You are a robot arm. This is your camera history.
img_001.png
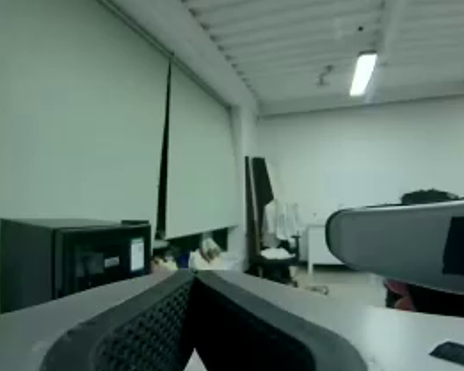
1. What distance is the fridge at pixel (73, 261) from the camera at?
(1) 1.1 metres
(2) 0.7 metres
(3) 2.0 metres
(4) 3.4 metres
(2)
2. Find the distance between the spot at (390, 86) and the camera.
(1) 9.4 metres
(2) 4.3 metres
(2)
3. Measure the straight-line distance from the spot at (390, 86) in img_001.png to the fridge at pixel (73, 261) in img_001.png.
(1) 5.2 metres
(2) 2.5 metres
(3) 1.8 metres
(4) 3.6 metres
(1)
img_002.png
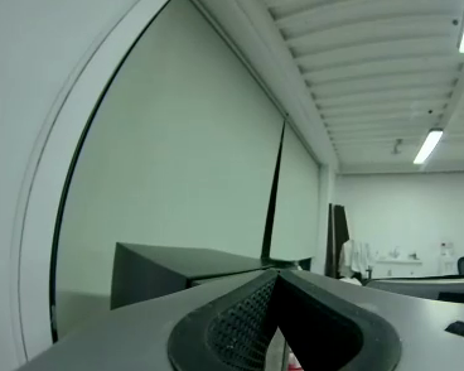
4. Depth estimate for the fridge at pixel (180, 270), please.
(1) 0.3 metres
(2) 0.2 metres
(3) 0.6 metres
(1)
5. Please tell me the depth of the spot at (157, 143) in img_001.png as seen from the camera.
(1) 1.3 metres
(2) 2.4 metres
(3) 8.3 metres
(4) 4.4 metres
(2)
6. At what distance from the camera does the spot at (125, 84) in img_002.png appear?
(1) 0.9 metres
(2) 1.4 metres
(1)
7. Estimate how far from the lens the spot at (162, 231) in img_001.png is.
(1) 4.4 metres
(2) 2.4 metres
(2)
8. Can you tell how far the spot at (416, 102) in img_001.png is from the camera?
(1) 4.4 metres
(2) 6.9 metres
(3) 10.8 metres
(1)
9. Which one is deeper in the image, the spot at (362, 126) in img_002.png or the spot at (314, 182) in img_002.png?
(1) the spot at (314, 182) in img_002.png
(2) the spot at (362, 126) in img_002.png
(1)
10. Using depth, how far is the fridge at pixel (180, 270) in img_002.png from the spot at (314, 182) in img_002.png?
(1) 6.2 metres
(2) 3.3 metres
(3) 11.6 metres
(2)
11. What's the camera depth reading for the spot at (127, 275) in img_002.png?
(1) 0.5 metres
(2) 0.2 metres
(1)
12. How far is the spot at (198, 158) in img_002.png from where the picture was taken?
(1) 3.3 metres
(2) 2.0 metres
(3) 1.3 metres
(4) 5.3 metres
(3)
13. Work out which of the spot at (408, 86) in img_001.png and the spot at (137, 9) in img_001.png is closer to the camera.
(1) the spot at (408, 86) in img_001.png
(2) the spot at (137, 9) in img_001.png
(2)
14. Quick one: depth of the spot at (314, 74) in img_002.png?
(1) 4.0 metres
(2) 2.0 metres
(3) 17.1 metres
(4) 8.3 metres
(2)
